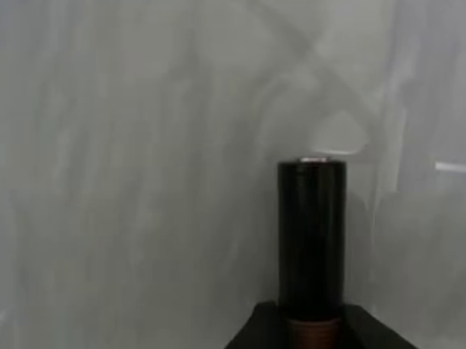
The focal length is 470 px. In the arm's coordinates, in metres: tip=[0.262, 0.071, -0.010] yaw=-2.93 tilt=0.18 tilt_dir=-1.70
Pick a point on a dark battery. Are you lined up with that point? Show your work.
Dark battery: at (311, 235)
Going straight down, the gripper lands at: (306, 327)
Error right in the image ~ -0.002 m
Error up in the image ~ 0.025 m
Image right, in the arm's axes = (cos(yaw), sin(yaw)) = (cos(-2.93), sin(-2.93)) = (-0.978, -0.210)
Image up, in the arm's axes = (-sin(yaw), cos(yaw)) = (0.210, -0.978)
Move = error right * image right + error up * image up = -0.002 * (-0.978, -0.210) + 0.025 * (0.210, -0.978) = (0.007, -0.024) m
New position = tip + move = (0.262, 0.071) + (0.007, -0.024) = (0.269, 0.047) m
Distance to move = sqrt(0.007**2 + (-0.024)**2) = 0.025 m
Lined up (within 0.02 m)? 0.025 >= 0.02, so no
